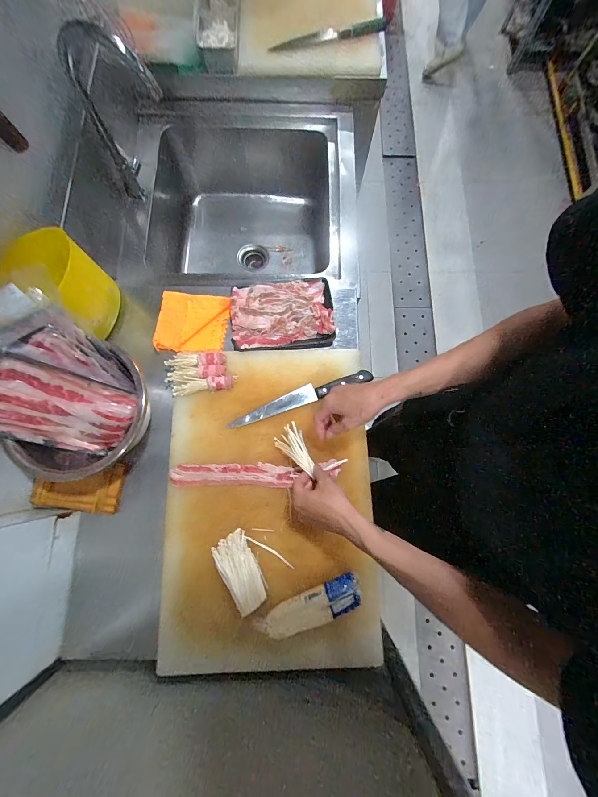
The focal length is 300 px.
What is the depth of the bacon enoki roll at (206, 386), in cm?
61.7
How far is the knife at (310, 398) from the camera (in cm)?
61.9
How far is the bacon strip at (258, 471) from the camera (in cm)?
58.8
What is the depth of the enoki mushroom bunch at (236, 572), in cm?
53.8
